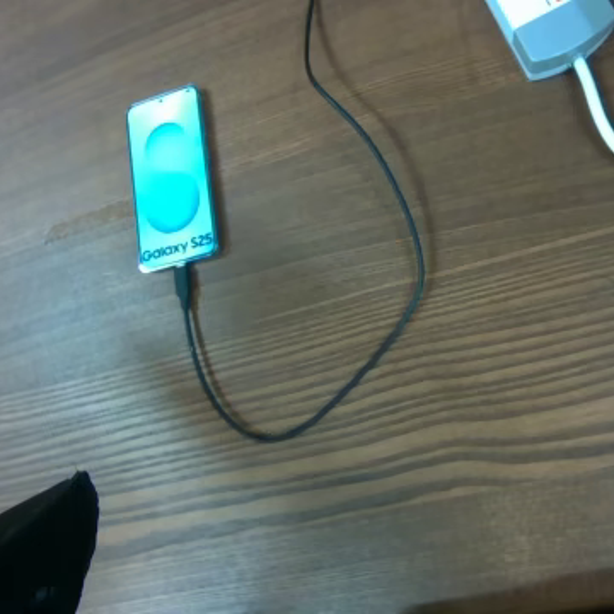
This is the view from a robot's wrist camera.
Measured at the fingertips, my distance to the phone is 0.412 meters.
